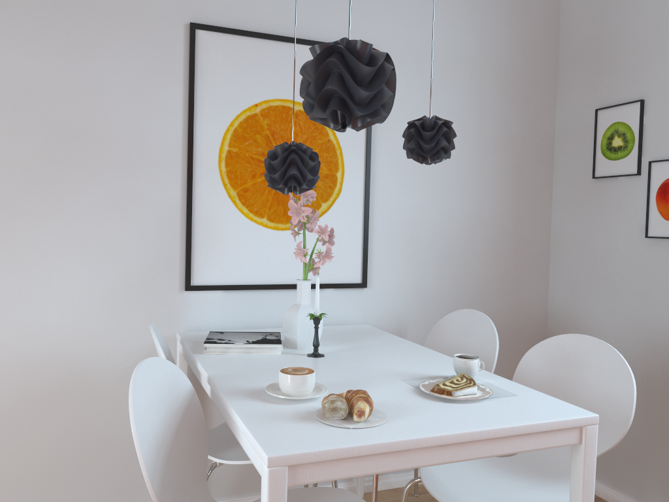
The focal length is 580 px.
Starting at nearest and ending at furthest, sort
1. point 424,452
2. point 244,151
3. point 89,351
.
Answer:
1. point 424,452
2. point 89,351
3. point 244,151

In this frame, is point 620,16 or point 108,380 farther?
point 620,16

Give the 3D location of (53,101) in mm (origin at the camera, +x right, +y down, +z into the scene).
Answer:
(-962, -521, 2110)

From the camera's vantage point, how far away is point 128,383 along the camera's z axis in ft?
7.38

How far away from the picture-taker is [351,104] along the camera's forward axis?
1.68 m

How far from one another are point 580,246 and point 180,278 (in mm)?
1880

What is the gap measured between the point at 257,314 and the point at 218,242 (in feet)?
1.14

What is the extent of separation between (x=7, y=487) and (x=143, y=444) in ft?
4.07

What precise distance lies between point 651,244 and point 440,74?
118cm

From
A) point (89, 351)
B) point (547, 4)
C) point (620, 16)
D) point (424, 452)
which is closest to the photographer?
point (424, 452)

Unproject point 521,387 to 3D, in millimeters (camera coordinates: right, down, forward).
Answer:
(569, 400, 1616)

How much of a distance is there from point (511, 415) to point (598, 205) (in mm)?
1671

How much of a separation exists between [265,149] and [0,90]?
3.23ft

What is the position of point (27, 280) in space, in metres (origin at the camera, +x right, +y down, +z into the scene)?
(-1.05, 0.13, 2.11)

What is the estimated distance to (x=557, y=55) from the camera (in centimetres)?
294

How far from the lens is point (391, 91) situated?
5.89 feet

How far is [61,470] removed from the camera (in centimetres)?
217

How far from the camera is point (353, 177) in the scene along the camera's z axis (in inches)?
100

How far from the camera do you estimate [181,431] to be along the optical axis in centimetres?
150

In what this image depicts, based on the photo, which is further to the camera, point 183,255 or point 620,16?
point 620,16

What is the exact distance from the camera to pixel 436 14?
2.67m

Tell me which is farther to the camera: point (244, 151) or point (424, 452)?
point (244, 151)

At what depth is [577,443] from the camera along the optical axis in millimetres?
1387
